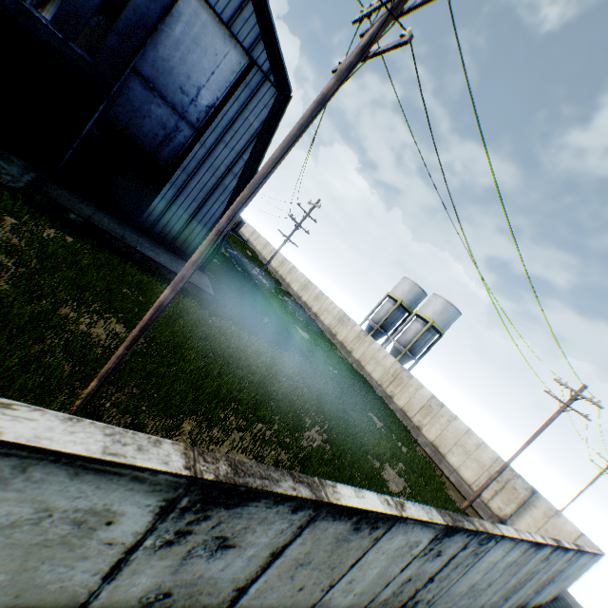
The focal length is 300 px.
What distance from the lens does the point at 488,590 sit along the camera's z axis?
278 inches

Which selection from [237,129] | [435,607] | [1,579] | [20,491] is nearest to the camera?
[20,491]

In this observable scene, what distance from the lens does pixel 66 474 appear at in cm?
141

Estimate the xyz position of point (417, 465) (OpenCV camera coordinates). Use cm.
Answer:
(708, 1005, 1897)

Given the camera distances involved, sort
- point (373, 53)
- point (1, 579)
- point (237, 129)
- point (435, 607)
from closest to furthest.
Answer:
point (1, 579), point (373, 53), point (435, 607), point (237, 129)

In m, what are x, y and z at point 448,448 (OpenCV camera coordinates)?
(10.81, 10.81, 22.69)

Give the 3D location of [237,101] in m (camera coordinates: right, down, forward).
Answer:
(-3.50, -10.60, 15.89)

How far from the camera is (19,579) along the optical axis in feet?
5.16

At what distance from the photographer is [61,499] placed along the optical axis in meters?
1.46

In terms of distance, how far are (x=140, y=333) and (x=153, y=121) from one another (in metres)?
13.9

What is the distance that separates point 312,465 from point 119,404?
5.90 meters

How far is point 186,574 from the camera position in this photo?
6.97 feet

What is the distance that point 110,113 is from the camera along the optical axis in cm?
1419

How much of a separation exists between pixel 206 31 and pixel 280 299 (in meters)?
23.4

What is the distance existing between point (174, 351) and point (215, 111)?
1272 centimetres

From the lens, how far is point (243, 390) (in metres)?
11.2

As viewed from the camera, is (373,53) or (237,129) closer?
(373,53)

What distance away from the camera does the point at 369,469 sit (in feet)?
41.8

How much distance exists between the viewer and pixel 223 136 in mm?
16344

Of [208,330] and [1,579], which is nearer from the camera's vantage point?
[1,579]

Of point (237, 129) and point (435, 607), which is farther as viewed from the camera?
point (237, 129)

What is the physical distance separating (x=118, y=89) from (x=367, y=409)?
22.6m

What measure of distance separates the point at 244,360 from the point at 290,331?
11.5 m
